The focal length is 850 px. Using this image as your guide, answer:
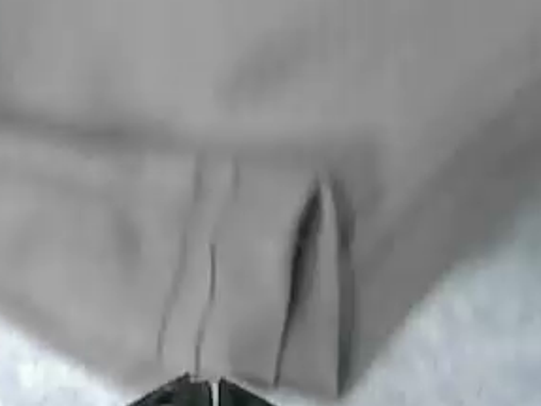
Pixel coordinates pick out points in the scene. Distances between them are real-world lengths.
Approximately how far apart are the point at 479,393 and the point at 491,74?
75 mm

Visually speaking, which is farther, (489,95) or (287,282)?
(287,282)

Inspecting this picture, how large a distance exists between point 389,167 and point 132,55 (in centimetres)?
4.5

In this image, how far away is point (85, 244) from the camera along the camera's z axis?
0.16 meters

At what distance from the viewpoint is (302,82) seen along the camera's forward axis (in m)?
0.14

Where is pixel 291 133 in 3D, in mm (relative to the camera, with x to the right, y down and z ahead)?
(3, -11, 140)

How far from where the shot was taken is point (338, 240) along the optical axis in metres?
0.15

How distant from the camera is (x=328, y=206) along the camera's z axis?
0.469 ft

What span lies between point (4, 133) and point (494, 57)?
8.1 centimetres

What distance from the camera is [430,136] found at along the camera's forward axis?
0.14m

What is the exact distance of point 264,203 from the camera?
0.479ft

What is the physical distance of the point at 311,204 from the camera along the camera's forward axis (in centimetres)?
14.6

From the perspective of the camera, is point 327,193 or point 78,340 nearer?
point 327,193

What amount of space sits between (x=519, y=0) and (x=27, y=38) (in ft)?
0.25

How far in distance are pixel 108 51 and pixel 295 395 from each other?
0.267 feet

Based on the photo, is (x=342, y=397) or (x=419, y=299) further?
(x=342, y=397)

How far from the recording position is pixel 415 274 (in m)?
0.15

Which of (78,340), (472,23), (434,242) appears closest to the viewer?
(472,23)

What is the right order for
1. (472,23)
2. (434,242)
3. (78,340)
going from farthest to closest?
(78,340) > (434,242) > (472,23)

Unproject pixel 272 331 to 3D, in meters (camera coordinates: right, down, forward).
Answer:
(0.000, 0.024, 0.157)

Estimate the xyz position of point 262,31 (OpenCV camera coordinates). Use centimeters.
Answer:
(-0.1, -2.5, 13.1)

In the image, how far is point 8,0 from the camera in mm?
136
